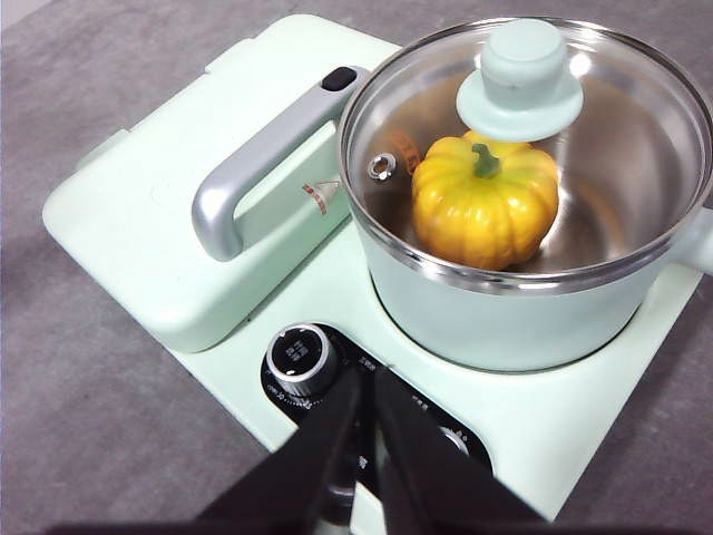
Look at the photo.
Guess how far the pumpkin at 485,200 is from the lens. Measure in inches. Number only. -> 10.0
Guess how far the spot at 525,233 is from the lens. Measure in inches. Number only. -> 10.0
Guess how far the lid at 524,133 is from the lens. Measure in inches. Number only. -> 7.9
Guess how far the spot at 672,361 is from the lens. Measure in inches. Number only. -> 11.8
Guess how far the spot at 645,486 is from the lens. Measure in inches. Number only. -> 10.5
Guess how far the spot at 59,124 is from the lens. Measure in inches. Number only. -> 21.1
